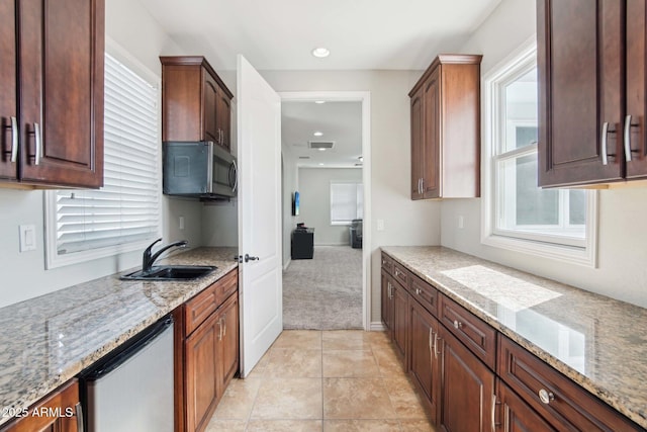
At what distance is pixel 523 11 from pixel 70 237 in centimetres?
291

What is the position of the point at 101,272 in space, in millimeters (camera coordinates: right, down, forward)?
(-1276, 326, 1697)

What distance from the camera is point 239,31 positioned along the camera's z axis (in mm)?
2416

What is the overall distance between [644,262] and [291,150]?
20.3 ft

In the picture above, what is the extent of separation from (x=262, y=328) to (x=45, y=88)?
82.4 inches

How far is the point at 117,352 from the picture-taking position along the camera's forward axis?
0.99 meters

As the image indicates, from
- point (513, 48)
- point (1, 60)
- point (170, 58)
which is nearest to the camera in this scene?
point (1, 60)

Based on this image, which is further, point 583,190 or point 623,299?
point 583,190

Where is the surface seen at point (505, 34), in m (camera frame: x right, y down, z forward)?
(1.24, -1.23, 2.01)

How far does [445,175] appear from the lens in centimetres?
232

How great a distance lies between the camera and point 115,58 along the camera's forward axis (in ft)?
5.96

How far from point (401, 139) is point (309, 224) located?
718 cm

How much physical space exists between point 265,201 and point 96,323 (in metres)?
1.61

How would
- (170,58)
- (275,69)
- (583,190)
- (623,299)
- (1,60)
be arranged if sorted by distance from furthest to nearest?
(275,69) → (170,58) → (583,190) → (623,299) → (1,60)

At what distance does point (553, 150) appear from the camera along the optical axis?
3.85ft

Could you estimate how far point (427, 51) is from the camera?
272 centimetres

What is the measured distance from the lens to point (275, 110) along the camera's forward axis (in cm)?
279

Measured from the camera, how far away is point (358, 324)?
10.5ft

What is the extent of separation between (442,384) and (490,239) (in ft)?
3.68

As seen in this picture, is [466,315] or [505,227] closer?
[466,315]

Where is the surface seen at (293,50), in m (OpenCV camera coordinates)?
(-0.27, -1.50, 2.67)

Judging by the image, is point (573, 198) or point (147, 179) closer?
point (573, 198)

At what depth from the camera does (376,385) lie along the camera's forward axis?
2135 mm
